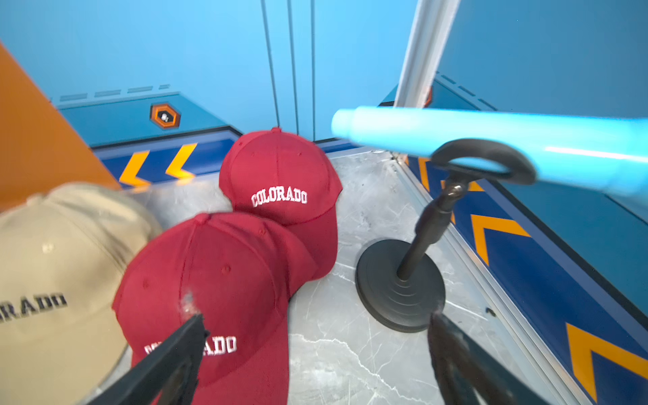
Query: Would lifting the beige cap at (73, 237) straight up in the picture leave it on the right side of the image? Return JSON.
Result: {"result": "no"}
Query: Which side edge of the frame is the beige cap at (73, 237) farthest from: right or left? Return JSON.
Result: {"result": "right"}
